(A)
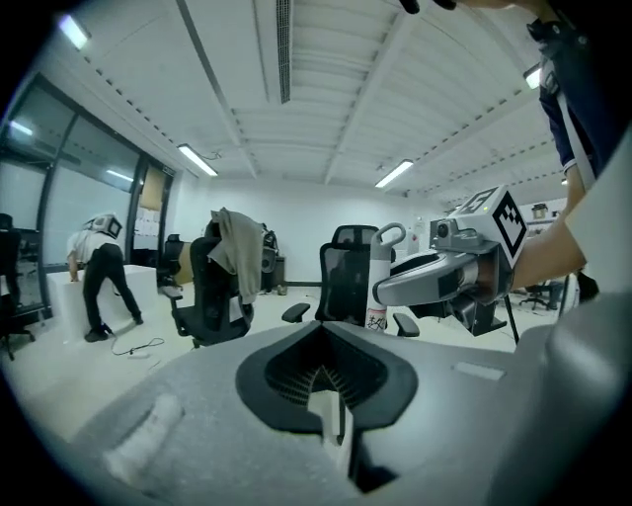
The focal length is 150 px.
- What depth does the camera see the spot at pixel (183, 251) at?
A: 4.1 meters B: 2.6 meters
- B
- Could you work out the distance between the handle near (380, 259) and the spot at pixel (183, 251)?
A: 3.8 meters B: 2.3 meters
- A
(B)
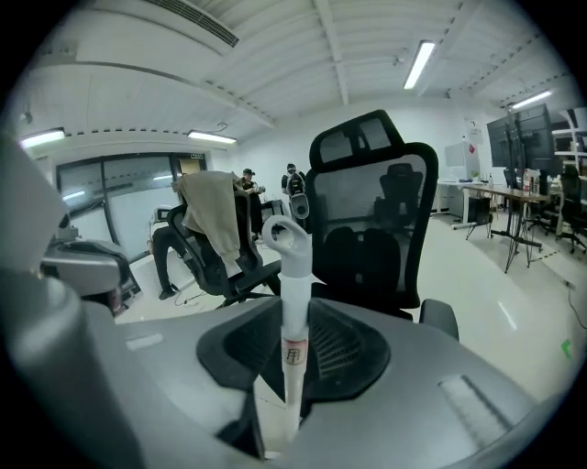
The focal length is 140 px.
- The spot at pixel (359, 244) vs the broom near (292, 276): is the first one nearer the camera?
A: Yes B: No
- B
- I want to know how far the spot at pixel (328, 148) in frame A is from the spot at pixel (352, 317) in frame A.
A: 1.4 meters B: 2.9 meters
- B
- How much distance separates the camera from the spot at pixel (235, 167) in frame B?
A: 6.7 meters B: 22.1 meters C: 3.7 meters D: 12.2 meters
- C
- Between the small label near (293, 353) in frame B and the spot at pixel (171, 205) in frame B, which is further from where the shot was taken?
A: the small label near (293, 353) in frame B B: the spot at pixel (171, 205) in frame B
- B
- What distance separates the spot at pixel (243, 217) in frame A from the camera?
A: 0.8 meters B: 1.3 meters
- A
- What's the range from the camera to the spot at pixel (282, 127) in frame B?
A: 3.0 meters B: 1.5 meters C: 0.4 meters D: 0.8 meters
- A
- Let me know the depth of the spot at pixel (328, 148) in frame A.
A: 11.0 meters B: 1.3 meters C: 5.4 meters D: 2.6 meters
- D
